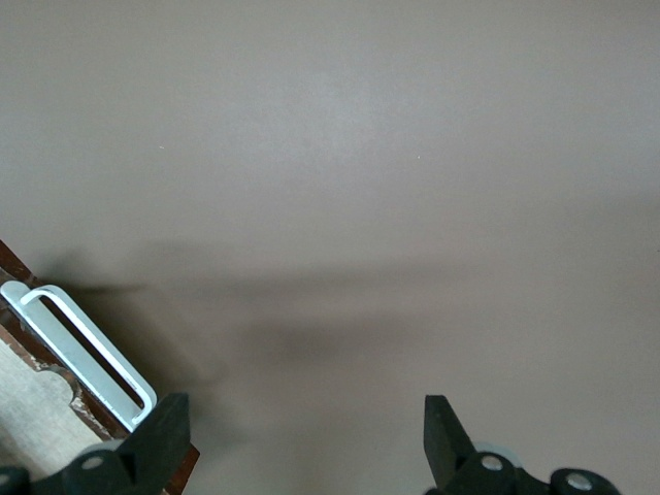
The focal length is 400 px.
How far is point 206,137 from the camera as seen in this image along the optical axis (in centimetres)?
50.4

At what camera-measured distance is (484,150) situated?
507 millimetres

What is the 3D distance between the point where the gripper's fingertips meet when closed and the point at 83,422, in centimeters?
35.9

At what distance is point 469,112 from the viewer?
49.8 cm

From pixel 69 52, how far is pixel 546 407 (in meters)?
0.793

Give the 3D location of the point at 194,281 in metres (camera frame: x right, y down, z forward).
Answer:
(-0.188, 0.037, 0.542)

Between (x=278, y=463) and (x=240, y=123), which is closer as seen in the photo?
(x=240, y=123)

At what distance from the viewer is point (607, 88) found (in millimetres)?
492

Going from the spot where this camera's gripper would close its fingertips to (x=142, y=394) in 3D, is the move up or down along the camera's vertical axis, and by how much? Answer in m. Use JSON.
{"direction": "down", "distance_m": 0.090}

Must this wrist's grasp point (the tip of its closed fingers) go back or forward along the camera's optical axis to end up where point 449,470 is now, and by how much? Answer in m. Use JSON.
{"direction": "back", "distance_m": 0.048}

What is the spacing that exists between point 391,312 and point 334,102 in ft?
0.938

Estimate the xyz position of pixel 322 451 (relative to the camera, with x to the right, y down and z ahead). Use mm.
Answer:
(-16, 295, 595)

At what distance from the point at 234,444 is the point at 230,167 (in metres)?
0.404

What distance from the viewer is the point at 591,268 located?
53.9 cm

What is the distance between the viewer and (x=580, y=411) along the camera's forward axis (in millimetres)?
582

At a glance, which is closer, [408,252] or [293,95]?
[293,95]

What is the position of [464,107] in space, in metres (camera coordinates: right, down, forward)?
(0.164, -0.182, 0.497)

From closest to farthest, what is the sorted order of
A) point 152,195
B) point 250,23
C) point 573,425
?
point 250,23 → point 152,195 → point 573,425

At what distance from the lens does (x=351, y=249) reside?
0.533 meters

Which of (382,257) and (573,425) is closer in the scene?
(382,257)

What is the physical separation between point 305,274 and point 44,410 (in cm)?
32.7

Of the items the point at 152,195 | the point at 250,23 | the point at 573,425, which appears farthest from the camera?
the point at 573,425

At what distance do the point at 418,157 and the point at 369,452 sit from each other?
0.432m

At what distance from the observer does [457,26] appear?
1.567 ft

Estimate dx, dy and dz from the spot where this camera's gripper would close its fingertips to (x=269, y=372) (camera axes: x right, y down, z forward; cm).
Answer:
(-7.8, 11.8, 40.6)

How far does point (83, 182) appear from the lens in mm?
514

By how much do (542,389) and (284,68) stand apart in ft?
1.851
